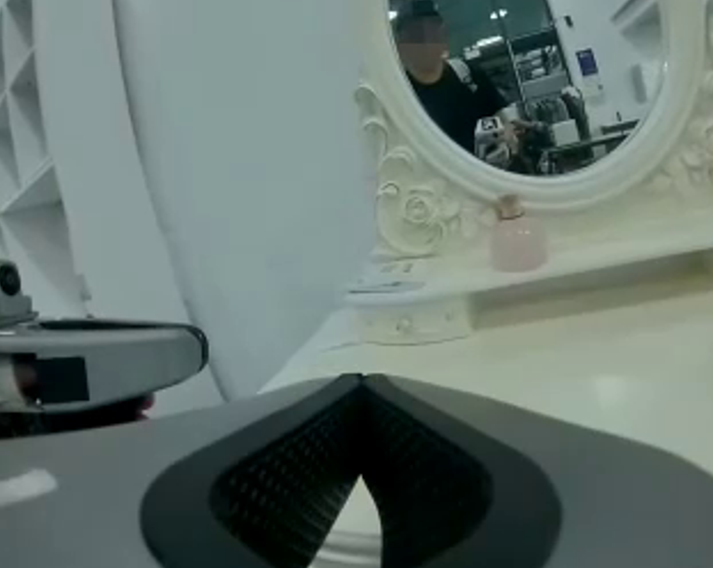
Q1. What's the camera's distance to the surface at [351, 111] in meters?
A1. 0.566

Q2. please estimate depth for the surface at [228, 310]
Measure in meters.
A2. 0.901

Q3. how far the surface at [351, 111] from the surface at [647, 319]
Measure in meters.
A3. 0.567

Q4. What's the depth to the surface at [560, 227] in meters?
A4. 0.481

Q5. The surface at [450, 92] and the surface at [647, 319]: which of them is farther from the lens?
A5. surface at [450, 92]

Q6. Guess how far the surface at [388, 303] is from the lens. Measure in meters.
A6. 0.506

